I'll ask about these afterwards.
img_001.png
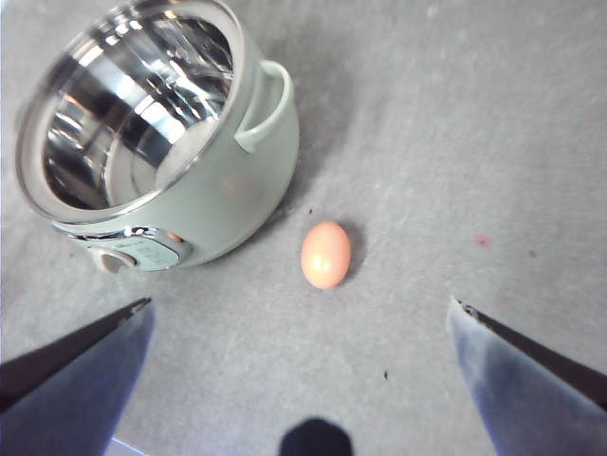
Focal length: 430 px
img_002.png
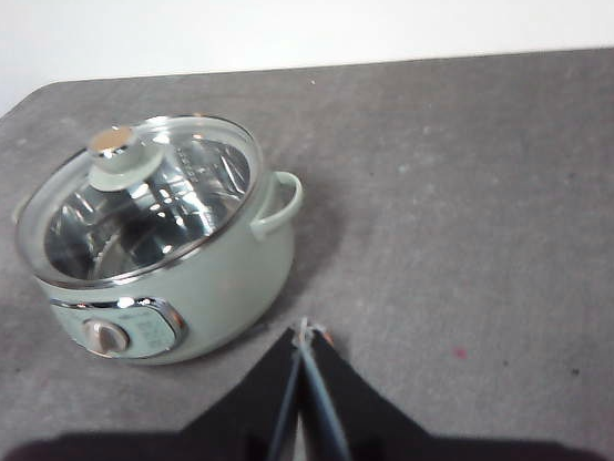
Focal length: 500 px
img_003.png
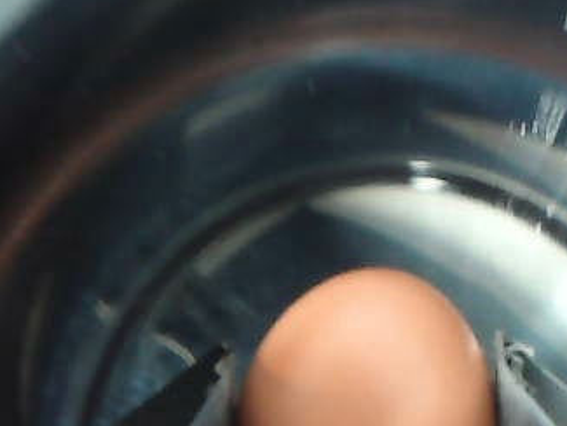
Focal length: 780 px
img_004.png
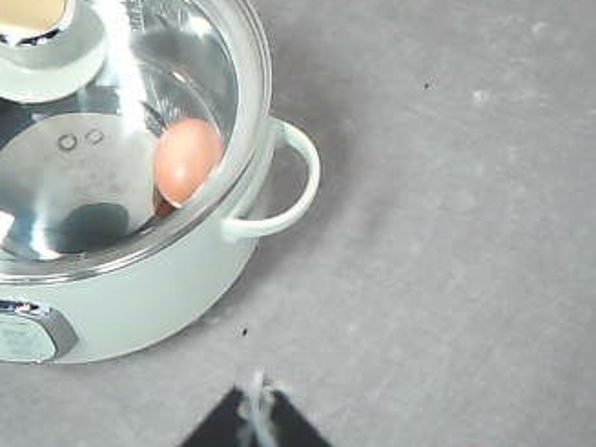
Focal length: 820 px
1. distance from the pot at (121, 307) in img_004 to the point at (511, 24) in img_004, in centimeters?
39.8
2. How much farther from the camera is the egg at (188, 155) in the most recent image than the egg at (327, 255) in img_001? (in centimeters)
11.8
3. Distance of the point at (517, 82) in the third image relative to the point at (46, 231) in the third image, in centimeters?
10.6
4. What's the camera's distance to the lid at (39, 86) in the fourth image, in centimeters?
38.9
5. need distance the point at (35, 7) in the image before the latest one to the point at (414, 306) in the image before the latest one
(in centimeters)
8.0
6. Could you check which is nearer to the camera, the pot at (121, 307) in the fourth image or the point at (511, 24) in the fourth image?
pot at (121, 307) in the fourth image
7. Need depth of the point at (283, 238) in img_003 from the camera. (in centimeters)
20.7
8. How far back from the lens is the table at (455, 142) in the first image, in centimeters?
39.4
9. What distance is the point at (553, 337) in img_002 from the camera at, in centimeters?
42.3
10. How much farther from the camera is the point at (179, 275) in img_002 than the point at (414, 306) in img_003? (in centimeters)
27.2
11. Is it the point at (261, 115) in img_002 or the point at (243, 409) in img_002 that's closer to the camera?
point at (243, 409) in img_002
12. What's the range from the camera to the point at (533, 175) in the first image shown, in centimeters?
35.9
